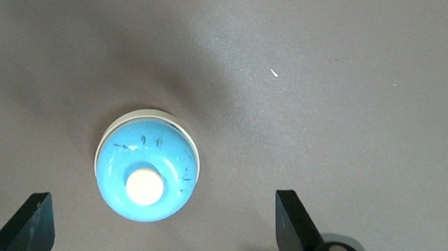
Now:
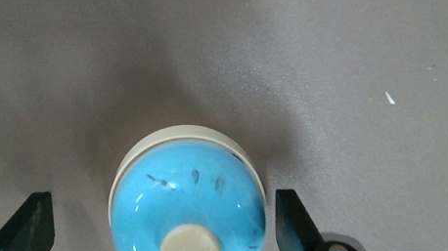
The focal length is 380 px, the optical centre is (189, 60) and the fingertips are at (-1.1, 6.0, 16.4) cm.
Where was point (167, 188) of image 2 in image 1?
[126, 150]
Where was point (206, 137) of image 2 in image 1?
[153, 115]
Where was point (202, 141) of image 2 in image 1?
[150, 118]
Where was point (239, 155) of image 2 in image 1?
[175, 124]
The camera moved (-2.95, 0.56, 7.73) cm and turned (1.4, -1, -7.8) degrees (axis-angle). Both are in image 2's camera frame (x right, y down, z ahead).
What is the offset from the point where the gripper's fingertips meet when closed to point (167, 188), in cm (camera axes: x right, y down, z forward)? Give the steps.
Match in image 1: (126, 150)
Lens distortion: small
Corrected for the turn = (126, 150) rotated by (-1.4, 1, 7.8) degrees = (120, 151)
Disparity in x = 120 - 167 = -47 px
Pixels from centre = 120 - 189 = -69 px
Depth = (focal length * move right - pixels from centre * move ahead) / disparity = (380 * (-2.95) - (-69) * 7.73) / (-47) = (-1121 - (-533.37)) / (-47) = -587.63 / (-47) = 12.5 cm
Right of the camera = (x - centre x) * depth / focal length = (167 - 189) * 12.5 / 380 = -0.7 cm
Down from the camera = (y - centre y) * depth / focal length = (188 - 60) * 12.5 / 380 = 4.2 cm
From the fingertips = (right, down, depth) - fingertips = (-0.7, 4.2, 12.5) - (-1.1, 6.0, 16.4) = (0.4, -1.8, -3.9) cm
Between the fingers? no
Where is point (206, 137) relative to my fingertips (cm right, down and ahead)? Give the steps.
Match in image 1: (153, 115)
Lens distortion: small
Corrected for the turn = (153, 115) rotated by (-1.4, 1, 7.8) degrees = (152, 119)
Disparity in x = 152 - 206 = -54 px
Pixels from centre = 152 - 189 = -37 px
Depth = (focal length * move right - pixels from centre * move ahead) / disparity = (380 * (-2.95) - (-37) * 7.73) / (-54) = (-1121 - (-286.01)) / (-54) = -834.99 / (-54) = 15.5 cm
Right of the camera = (x - centre x) * depth / focal length = (206 - 189) * 15.5 / 380 = 0.7 cm
Down from the camera = (y - centre y) * depth / focal length = (137 - 60) * 15.5 / 380 = 3.1 cm
From the fingertips = (right, down, depth) - fingertips = (0.7, 3.1, 15.5) - (-1.1, 6.0, 16.4) = (1.8, -2.9, -0.9) cm
Between the fingers? no
